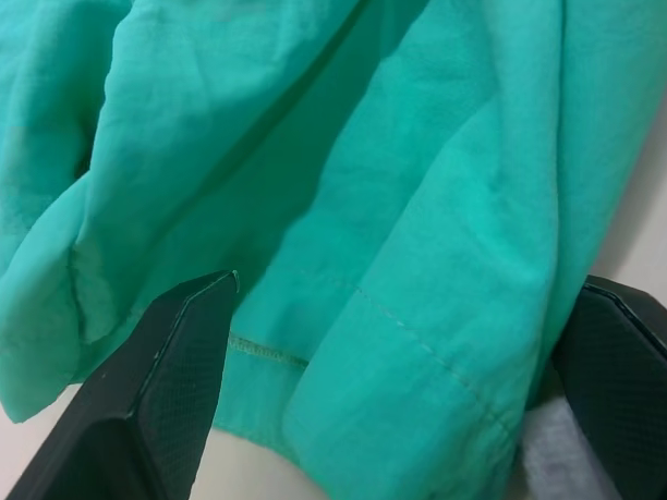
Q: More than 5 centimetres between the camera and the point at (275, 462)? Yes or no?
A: Yes.
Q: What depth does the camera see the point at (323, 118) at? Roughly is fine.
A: Approximately 11 centimetres.
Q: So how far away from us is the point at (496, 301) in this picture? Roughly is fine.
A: About 7 centimetres.
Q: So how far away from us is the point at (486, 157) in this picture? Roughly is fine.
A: The point at (486, 157) sits about 8 centimetres away.
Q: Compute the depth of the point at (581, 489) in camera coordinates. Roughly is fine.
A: The camera is 8 centimetres from the point at (581, 489).
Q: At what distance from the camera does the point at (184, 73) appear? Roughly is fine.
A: 8 centimetres.
